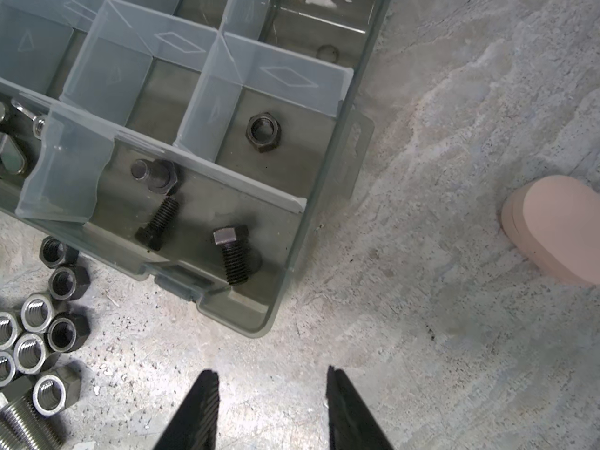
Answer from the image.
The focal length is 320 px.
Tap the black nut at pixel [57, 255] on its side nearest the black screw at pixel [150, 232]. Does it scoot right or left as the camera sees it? left
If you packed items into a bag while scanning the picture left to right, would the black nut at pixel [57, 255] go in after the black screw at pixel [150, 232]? no
